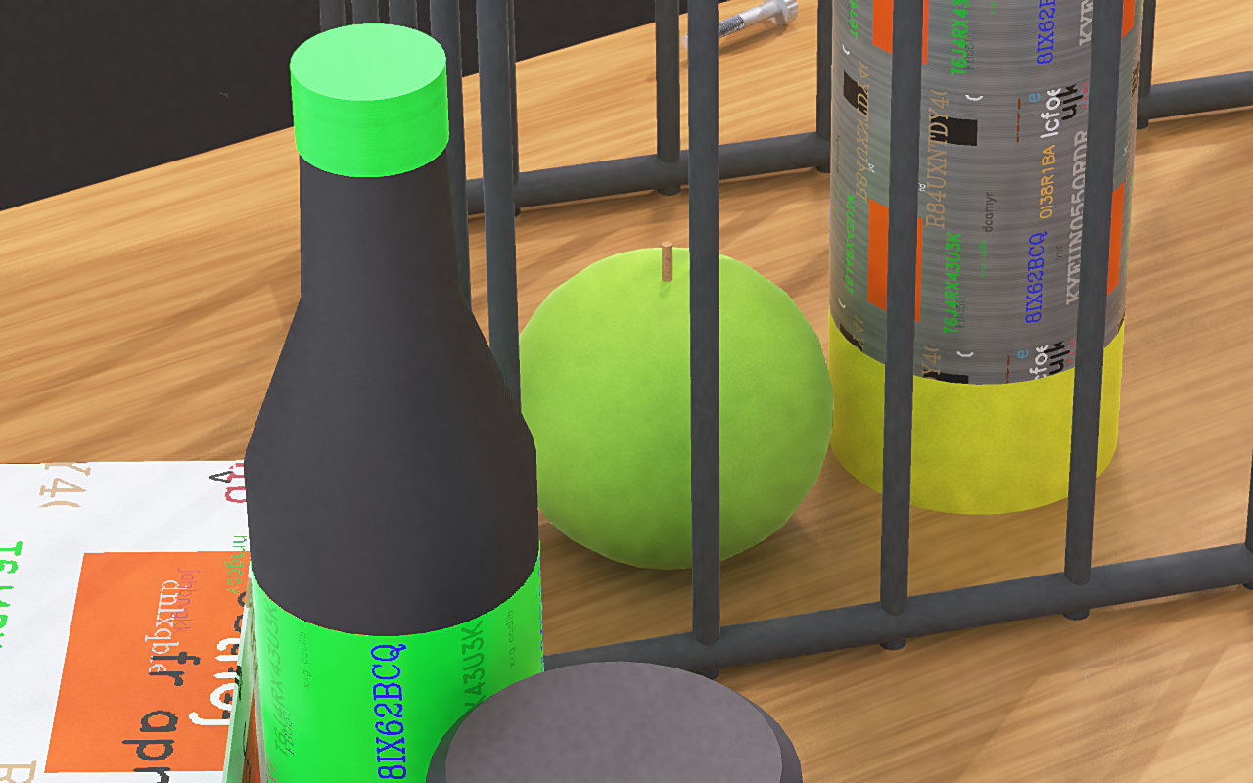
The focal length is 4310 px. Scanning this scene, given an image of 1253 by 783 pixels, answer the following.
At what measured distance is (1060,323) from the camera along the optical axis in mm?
1074

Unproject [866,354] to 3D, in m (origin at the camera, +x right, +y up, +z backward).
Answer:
(0.061, 0.009, -1.090)

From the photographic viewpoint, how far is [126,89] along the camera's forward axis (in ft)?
4.781

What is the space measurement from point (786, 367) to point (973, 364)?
55 mm

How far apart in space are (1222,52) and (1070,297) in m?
0.249

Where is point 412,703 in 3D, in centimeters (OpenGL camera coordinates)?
(-4.4, -6.4, -88.1)

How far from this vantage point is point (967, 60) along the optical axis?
1027 mm

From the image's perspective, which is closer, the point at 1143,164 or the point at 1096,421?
the point at 1096,421

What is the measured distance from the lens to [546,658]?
1.034 meters

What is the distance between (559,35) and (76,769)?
0.674m

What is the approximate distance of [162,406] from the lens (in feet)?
3.763

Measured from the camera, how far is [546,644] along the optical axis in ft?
3.471

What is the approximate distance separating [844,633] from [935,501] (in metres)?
0.068

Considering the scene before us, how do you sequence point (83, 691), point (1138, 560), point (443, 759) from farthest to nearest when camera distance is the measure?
1. point (1138, 560)
2. point (83, 691)
3. point (443, 759)

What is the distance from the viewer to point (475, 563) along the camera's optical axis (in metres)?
0.868

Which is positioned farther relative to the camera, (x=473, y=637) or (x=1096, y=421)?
(x=1096, y=421)

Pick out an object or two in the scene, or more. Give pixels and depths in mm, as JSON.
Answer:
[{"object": "bolt", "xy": [756, 16], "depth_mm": 1305}]

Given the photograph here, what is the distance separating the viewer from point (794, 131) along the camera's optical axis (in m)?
1.262
